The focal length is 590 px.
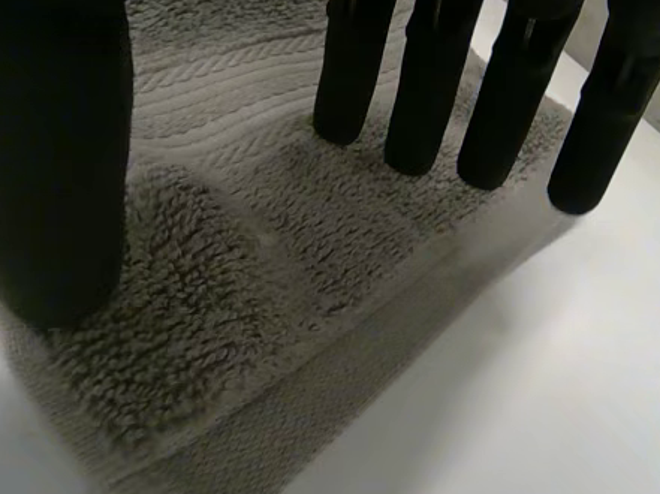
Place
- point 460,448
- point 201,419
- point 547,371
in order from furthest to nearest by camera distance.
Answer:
point 547,371 > point 460,448 > point 201,419

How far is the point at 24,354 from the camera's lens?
10.1 cm

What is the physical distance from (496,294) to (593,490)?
0.062 metres

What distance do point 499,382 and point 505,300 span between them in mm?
35

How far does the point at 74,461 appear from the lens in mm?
93

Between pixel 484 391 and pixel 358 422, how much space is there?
43 millimetres

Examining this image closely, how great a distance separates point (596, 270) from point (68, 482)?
0.202 m

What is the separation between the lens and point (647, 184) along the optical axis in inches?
14.23

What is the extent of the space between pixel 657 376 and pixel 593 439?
0.056m

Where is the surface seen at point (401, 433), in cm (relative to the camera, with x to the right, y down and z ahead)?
(1.6, 4.0, 12.5)

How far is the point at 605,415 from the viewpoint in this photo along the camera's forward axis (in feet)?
0.535

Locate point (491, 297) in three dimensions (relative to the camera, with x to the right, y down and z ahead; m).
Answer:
(0.049, 0.015, 0.177)

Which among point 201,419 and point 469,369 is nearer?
point 201,419

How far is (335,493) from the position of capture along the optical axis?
109mm

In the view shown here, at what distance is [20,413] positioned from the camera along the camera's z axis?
0.094 metres

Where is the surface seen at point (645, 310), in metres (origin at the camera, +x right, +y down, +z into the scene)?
(0.124, 0.025, 0.224)

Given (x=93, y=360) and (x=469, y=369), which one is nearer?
(x=93, y=360)

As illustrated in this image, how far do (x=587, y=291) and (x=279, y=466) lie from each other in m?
0.149

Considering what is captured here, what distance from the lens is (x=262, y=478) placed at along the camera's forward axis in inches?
4.10

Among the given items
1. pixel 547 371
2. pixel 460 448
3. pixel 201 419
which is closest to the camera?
pixel 201 419

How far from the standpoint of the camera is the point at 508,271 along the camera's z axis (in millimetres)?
191

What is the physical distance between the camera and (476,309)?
169 mm
